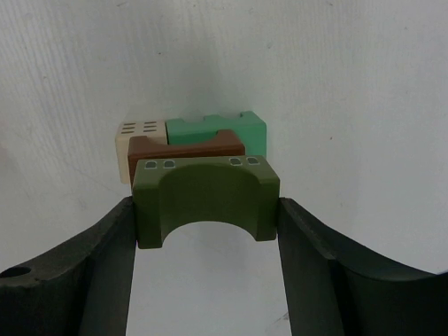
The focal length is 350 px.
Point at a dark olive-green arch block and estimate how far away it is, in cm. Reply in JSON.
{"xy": [178, 192], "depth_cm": 15.0}
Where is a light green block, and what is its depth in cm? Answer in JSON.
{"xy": [249, 126], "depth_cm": 20.7}
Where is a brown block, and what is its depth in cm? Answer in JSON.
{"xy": [226, 144], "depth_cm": 17.7}
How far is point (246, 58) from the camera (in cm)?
21.9
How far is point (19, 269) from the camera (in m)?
0.074
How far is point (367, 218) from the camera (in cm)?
28.2
